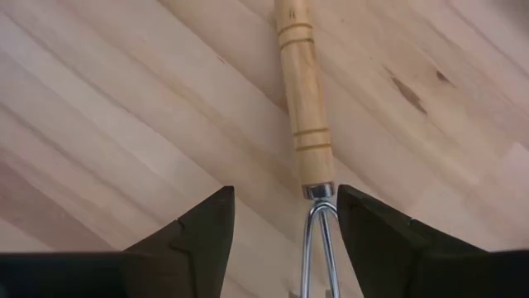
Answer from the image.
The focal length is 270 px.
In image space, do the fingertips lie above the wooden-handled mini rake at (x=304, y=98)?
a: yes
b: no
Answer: b
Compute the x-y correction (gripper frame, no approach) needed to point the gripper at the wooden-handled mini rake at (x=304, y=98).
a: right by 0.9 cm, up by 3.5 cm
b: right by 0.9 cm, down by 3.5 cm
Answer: a
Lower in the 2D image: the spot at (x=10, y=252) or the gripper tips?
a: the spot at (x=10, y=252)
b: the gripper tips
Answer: a
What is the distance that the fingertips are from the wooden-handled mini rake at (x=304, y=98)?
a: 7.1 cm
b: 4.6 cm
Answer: b
